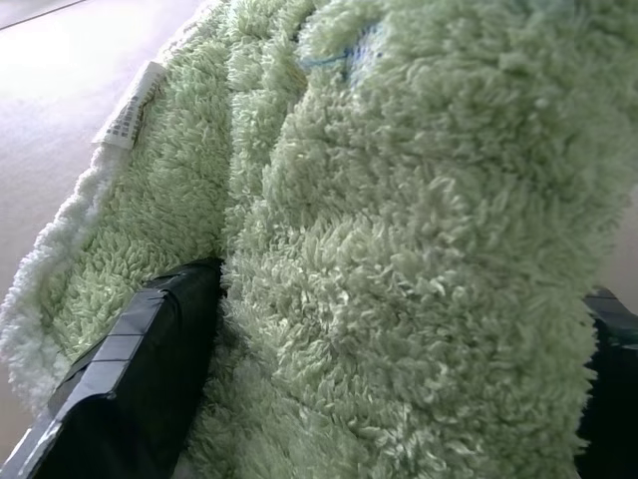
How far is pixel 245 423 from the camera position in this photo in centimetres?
7.3

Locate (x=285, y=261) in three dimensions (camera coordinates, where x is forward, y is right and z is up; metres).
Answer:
(0.070, -0.005, -0.004)

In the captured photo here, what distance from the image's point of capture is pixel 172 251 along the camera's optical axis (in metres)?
0.09

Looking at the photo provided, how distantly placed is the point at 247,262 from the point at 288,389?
2.5 cm

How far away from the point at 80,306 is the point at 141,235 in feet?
0.07

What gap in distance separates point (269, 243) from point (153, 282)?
26mm

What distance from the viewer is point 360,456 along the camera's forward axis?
0.198ft

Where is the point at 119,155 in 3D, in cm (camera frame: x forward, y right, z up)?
(9.9, -4.9, 2.1)

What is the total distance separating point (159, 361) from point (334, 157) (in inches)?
1.78

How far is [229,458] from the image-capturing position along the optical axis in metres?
0.07

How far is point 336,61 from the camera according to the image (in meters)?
0.06

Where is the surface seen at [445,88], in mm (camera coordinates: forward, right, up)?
(52, 17, 20)

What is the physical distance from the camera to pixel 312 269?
0.07 meters

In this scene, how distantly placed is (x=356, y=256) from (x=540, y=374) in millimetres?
31

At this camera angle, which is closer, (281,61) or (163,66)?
(281,61)

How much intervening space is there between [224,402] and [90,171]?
0.07 meters

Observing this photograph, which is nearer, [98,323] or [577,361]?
[577,361]

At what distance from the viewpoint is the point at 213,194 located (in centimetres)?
9.2

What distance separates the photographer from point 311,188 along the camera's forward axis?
66mm

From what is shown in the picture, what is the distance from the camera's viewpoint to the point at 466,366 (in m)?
0.06
